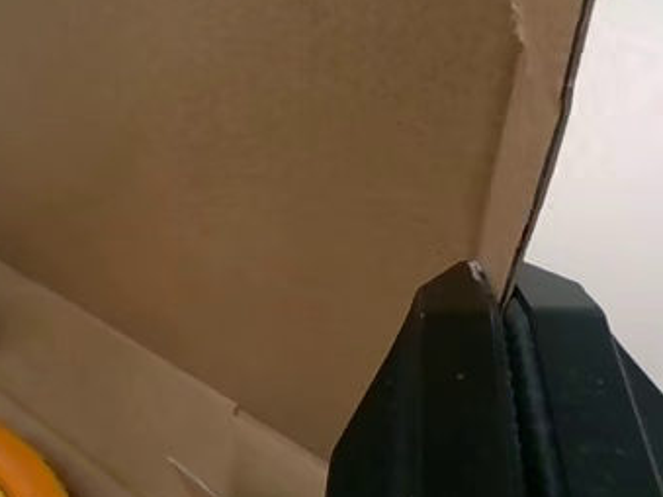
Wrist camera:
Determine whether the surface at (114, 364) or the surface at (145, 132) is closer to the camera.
The surface at (145, 132), I think.

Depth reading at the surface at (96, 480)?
Around 25.2 centimeters.

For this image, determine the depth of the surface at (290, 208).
The depth is 14.2 centimeters.

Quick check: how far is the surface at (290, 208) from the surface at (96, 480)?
Just about 15.1 centimeters.

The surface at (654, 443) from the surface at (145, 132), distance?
approx 12.0 centimeters

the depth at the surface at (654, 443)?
6.3 centimeters or so.

